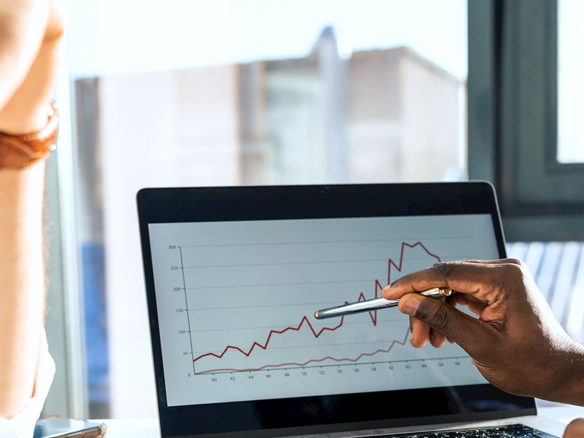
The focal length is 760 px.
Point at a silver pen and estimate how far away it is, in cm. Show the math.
Pixel: (373, 304)
Edges: (313, 315), (451, 290)
Size in the image = √((451 − 313)² + (315 − 290)²) = 140 px
Actual size ≈ 11.5 cm
Distance = focal length × actual size ÷ size in the image = 760 × 11.5 ÷ 140 = 62.4 cm
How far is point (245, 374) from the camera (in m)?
0.65
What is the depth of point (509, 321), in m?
0.65
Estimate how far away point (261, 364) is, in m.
0.65
